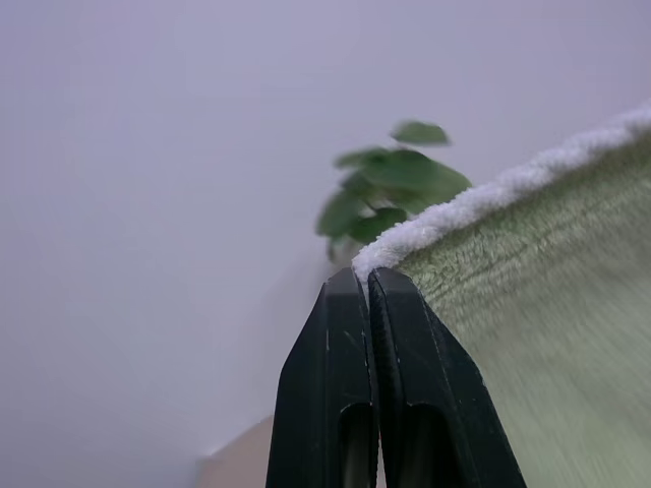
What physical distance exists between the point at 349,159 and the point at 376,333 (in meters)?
0.439

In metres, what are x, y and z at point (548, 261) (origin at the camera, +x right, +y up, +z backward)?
(0.061, -0.004, -0.110)

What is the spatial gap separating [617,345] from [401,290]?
7.6cm

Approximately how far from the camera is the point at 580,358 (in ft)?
0.368

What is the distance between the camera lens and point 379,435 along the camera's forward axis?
0.223 feet

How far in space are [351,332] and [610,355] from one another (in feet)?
0.283

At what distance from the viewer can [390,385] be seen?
66 mm

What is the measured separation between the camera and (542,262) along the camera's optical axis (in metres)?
0.110

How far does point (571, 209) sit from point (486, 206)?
0.027m

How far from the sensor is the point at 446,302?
10.6cm

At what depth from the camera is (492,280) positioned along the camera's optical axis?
10.7 cm

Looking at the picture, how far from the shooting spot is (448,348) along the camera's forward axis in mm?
68

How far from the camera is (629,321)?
112 mm

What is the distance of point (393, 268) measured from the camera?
0.307ft

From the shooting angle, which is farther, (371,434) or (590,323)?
(590,323)

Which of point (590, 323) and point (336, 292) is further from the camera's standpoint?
point (590, 323)

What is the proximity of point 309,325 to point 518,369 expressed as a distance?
0.072 metres

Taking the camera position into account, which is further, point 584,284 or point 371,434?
point 584,284

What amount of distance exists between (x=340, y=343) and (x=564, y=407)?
0.083 metres

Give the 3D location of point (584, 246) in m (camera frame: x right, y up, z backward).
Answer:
(0.072, 0.000, -0.111)

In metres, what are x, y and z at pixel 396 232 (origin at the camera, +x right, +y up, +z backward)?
(0.016, 0.003, -0.094)
